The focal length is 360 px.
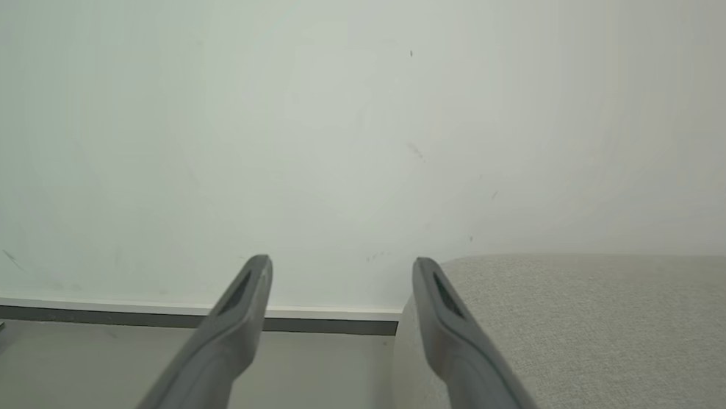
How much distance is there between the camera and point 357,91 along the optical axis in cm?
63.7

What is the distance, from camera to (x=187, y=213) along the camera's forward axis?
71.0cm

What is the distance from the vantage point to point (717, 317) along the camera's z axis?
32.6 cm

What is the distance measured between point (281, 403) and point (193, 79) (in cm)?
60.5

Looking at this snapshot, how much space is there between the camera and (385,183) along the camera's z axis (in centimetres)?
69.3

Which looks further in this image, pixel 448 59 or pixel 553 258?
pixel 448 59

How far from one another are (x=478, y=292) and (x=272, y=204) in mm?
443

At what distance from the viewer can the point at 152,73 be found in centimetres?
62.4

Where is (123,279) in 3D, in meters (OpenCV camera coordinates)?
(-0.542, 0.168, 0.763)

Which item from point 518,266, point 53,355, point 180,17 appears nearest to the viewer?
point 518,266

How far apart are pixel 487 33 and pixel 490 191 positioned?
0.27 metres

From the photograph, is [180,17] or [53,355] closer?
[180,17]

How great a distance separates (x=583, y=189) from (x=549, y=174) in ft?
0.26

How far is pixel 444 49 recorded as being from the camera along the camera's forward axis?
61.5 centimetres

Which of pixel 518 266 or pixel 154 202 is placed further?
pixel 154 202

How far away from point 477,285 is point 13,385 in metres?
0.89

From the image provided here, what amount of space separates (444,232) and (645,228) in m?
0.40

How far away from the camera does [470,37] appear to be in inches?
24.00

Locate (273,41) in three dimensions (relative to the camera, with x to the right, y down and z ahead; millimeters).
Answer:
(-149, -267, 611)

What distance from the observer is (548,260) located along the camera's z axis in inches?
17.98

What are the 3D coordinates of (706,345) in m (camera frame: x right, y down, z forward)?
(0.293, 0.119, 0.293)

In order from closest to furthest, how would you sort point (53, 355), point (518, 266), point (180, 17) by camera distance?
1. point (518, 266)
2. point (180, 17)
3. point (53, 355)

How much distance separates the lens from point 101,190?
2.272ft
